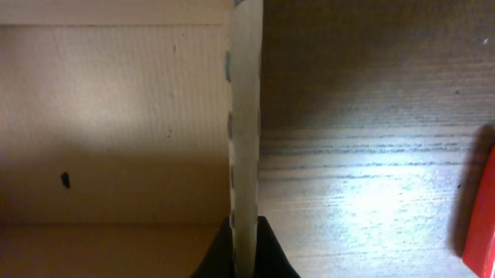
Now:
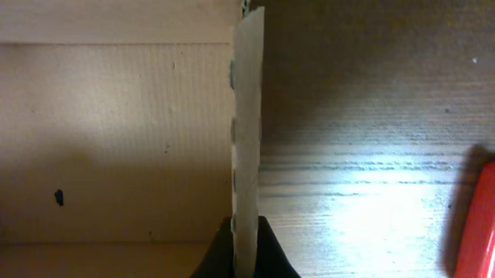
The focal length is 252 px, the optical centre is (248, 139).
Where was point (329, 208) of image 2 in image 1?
[341, 191]
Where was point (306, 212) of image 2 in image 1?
[319, 195]
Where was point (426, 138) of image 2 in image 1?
[436, 120]
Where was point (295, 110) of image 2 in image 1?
[307, 95]
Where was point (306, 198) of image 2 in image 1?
[319, 181]
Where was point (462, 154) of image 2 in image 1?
[472, 135]
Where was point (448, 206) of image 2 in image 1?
[458, 186]
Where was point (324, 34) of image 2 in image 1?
[336, 19]
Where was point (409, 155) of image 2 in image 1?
[420, 137]
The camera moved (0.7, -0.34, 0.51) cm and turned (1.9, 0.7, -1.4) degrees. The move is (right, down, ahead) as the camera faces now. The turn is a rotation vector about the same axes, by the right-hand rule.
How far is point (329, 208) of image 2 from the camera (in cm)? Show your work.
Same point in image 1: (341, 191)
Lens distortion: small
With the camera's turn undone = (341, 191) rotated by (-1.9, -0.7, 1.4) degrees = (337, 202)
Parallax in x = 337 - 329 = 8 px, too small to triangulate
Depth by eye: about 17.0 cm
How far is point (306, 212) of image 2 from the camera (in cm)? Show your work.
Same point in image 1: (319, 195)
Lens distortion: small
With the camera's turn undone = (319, 195) rotated by (-1.9, -0.7, 1.4) degrees = (315, 205)
Parallax in x = 315 - 306 = 9 px, too small to triangulate
Depth by eye: about 17.1 cm
